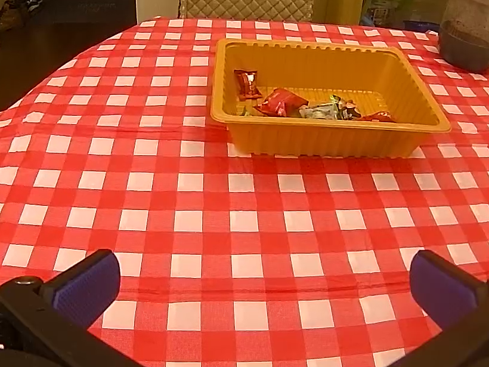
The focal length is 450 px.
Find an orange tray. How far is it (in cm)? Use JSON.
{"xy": [319, 144], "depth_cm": 51.4}
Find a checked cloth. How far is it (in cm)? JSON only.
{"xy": [253, 221], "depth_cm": 44.7}
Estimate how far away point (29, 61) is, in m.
2.263
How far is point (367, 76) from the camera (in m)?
0.658
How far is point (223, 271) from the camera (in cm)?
39.4
